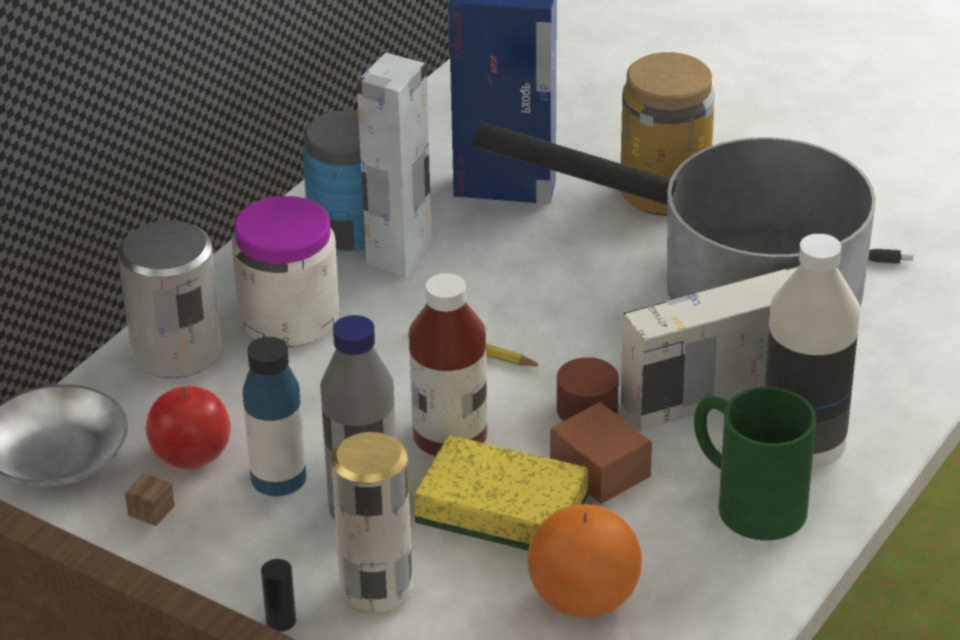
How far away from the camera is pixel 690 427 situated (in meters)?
1.94

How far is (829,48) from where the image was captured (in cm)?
237.7

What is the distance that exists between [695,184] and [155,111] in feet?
1.59

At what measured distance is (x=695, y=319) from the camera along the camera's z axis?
6.232 ft

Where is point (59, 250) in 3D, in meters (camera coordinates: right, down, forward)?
(-0.363, -0.060, 2.128)

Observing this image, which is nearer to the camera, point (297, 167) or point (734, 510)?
point (734, 510)

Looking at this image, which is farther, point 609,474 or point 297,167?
point 297,167

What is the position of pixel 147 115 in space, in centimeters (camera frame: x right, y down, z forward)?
(-29.3, -18.0, 217.3)

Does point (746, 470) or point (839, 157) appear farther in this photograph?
point (839, 157)

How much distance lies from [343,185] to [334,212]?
3.0 cm

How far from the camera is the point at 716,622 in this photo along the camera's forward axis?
5.812 ft

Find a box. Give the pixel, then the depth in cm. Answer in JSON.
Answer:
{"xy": [395, 163], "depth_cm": 202.9}

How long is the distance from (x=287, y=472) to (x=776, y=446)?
372 mm

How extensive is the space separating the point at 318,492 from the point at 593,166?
1.223 ft

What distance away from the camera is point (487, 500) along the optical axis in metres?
1.83

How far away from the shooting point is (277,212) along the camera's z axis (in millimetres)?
2003

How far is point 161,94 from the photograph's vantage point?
218.0cm

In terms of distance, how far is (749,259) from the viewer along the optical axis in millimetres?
1963
